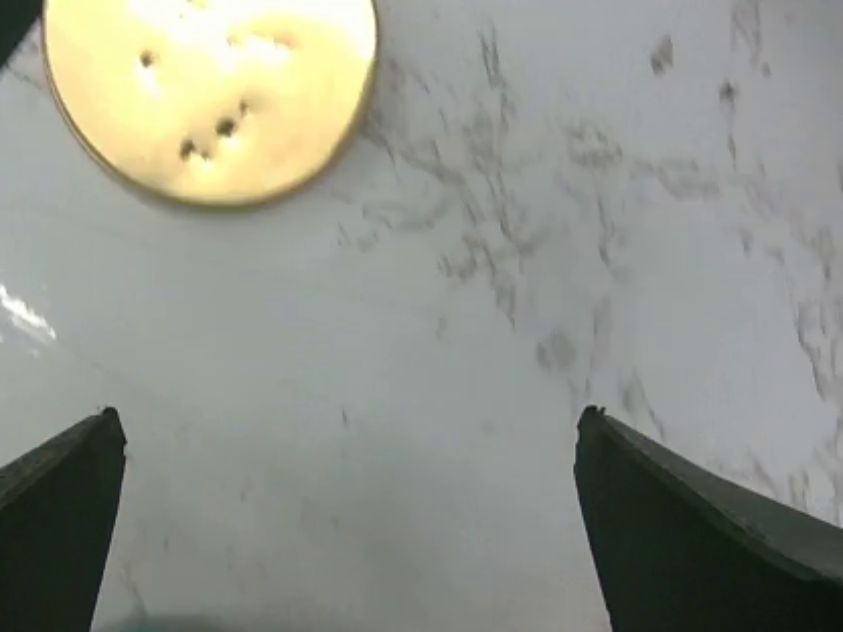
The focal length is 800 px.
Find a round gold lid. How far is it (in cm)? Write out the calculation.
Location: (211, 15)
Opposite edges: (43, 32), (375, 32)
Apparent size = 375 - 43 = 332 px
Physical size ≈ 8.1 cm
Depth = focal length × physical size / apparent size = 800 × 8.1 / 332 = 19.5 cm
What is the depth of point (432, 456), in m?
0.24
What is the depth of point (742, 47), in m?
0.24
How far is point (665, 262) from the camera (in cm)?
24.5
